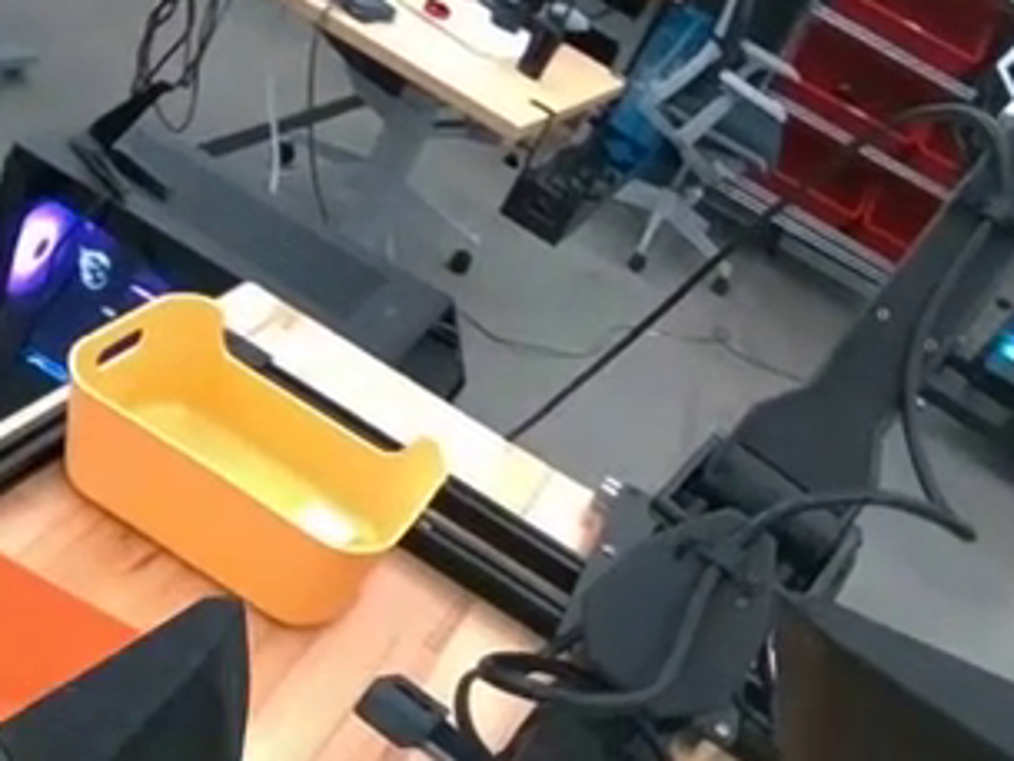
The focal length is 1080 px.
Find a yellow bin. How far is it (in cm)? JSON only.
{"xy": [187, 456], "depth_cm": 54.8}
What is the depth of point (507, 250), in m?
3.37
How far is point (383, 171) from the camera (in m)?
2.31
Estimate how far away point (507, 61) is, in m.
2.00
